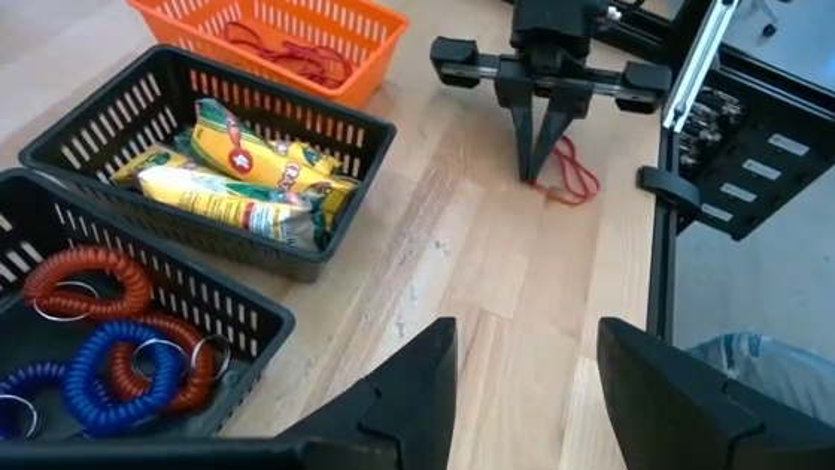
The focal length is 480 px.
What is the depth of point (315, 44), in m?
0.399
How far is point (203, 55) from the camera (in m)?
0.296
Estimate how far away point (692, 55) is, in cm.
47.8
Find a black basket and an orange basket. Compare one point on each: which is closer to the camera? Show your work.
Black basket: pixel (137, 111), depth ~ 28.4 cm
Orange basket: pixel (295, 11), depth ~ 38.7 cm
Comparison: 28.4 < 38.7
Closer to the camera: black basket
